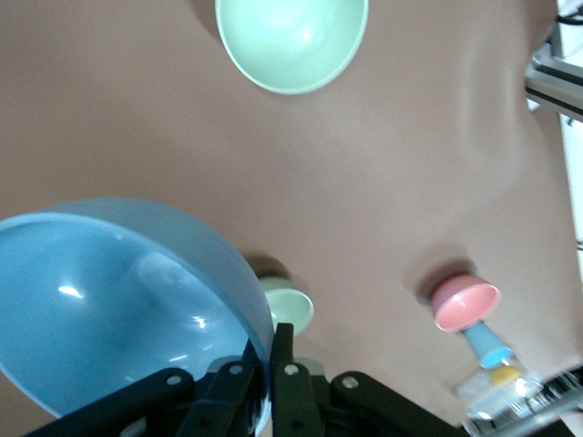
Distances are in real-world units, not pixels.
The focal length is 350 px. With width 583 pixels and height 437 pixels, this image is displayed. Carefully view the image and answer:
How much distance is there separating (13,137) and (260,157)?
0.259 metres

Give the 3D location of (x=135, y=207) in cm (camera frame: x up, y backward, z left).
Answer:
(0.5, -12.4, 5.6)

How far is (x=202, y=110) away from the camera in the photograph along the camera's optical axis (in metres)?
0.389

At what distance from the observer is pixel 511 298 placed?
826 mm

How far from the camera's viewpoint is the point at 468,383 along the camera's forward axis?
1.074m

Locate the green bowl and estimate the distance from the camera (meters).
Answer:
[290,305], 0.571 meters

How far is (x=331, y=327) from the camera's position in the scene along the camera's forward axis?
0.704m

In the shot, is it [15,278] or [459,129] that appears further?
[459,129]

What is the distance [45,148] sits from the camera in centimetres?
37.0

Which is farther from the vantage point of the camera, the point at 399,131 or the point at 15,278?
the point at 399,131

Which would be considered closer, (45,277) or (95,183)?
(45,277)

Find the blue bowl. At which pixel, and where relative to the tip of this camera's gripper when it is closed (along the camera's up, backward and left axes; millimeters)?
(109, 300), offset (22, -16, 85)

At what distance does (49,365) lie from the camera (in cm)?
15.9

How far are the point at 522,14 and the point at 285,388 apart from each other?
0.509 meters

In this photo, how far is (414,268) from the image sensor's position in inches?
25.93

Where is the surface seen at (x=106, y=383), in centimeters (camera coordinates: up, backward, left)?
(-8.1, -17.5, 9.4)

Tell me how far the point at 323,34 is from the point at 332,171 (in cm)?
17.8

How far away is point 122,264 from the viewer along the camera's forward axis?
0.587 ft

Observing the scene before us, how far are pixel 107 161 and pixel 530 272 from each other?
0.849m
